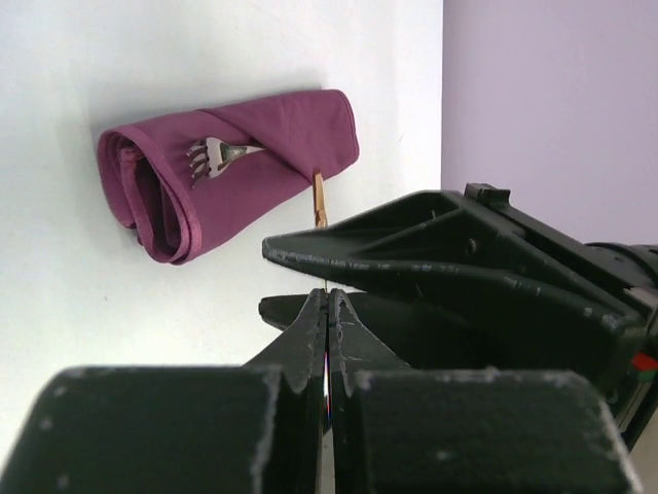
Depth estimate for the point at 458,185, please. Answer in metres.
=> roughly 0.905 metres
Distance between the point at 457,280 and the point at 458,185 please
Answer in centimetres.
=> roughly 82.6 centimetres
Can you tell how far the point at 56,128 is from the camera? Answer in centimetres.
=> roughly 18.9 centimetres
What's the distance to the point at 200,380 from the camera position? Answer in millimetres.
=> roughly 34 millimetres
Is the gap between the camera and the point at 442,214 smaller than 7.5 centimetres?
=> no
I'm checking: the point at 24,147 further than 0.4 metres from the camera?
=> no
